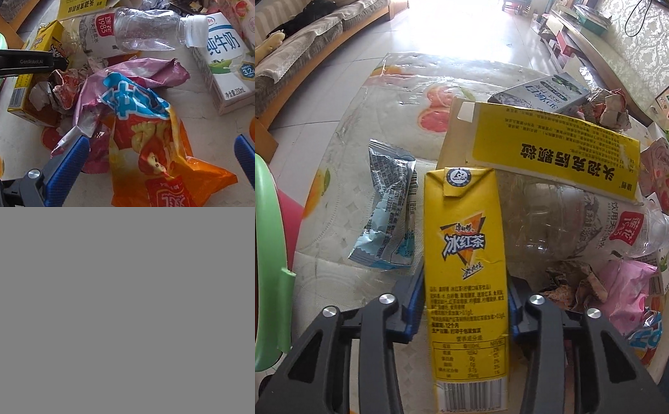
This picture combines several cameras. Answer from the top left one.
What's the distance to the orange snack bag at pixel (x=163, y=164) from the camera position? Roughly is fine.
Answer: 12 centimetres from the camera.
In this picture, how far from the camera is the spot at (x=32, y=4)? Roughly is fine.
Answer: That's 102 centimetres.
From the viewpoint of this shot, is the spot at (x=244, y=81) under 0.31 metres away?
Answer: yes
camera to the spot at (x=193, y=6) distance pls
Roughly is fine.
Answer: That's 22 centimetres.
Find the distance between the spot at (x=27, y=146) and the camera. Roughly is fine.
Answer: Its depth is about 22 centimetres.
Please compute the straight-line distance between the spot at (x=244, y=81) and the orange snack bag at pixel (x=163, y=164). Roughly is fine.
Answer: Looks like 10 centimetres.
